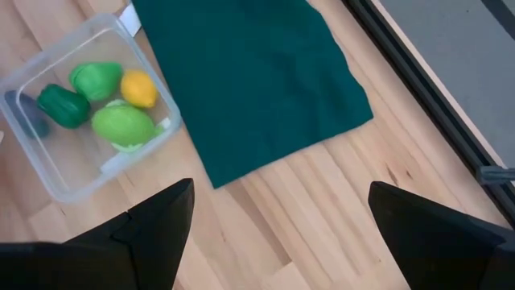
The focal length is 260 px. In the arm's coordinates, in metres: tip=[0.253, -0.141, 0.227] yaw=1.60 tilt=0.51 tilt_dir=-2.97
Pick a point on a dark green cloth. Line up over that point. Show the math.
Dark green cloth: pixel (269, 93)
Where the gripper would land: (277, 187)
Offset right in the picture ≈ -0.010 m
Offset up in the picture ≈ 0.122 m
Picture right, in the arm's axes = (cos(yaw), sin(yaw)) = (cos(1.60), sin(1.60)) = (-0.029, 1.000)
Picture up, in the arm's axes = (-sin(yaw), cos(yaw)) = (-1.000, -0.029)
Move = offset right * picture right + offset up * picture up = -0.010 * (-0.029, 1.000) + 0.122 * (-1.000, -0.029) = (-0.122, -0.014) m
Goal = tip + move = (0.253, -0.141) + (-0.122, -0.014) = (0.131, -0.155) m
Distance to move = sqrt((-0.122)^2 + (-0.014)^2) = 0.123 m
Lined up to begin with (within 0.02 m)? 0.123 >= 0.02, so no
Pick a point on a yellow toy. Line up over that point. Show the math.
Yellow toy: pixel (138, 89)
Where the gripper would land: (277, 187)
Offset right in the picture ≈ -0.168 m
Offset up in the picture ≈ 0.117 m
Picture right, in the arm's axes = (cos(yaw), sin(yaw)) = (cos(1.60), sin(1.60)) = (-0.029, 1.000)
Picture up, in the arm's axes = (-sin(yaw), cos(yaw)) = (-1.000, -0.029)
Move = offset right * picture right + offset up * picture up = -0.168 * (-0.029, 1.000) + 0.117 * (-1.000, -0.029) = (-0.112, -0.171) m
Goal = tip + move = (0.253, -0.141) + (-0.112, -0.171) = (0.141, -0.312) m
Distance to move = sqrt((-0.112)^2 + (-0.171)^2) = 0.204 m
Lined up to begin with (within 0.02 m)? 0.204 >= 0.02, so no
